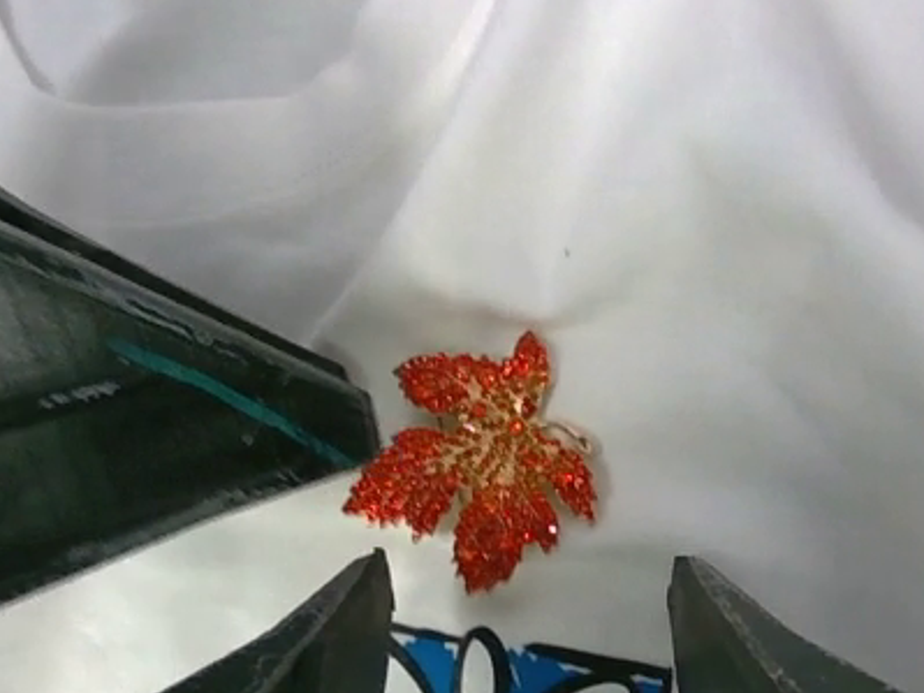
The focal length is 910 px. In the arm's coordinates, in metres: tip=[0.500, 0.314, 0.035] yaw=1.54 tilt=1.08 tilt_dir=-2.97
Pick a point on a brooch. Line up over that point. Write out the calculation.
Brooch: pixel (492, 453)
Spot straight below the gripper: (552, 585)
Gap right in the image: about -0.011 m
Gap up in the image: about 0.025 m
Image right, in the arm's axes = (cos(yaw), sin(yaw)) = (cos(1.54), sin(1.54)) = (0.031, 1.000)
Image up, in the arm's axes = (-sin(yaw), cos(yaw)) = (-1.000, 0.031)
Move = gap right * image right + gap up * image up = -0.011 * (0.031, 1.000) + 0.025 * (-1.000, 0.031) = (-0.025, -0.010) m
Target = tip + move = (0.500, 0.314) + (-0.025, -0.010) = (0.475, 0.304) m
Length of the move = sqrt((-0.025)^2 + (-0.010)^2) = 0.027 m
Lined up before moving (within 0.02 m)? 0.027 >= 0.02, so no
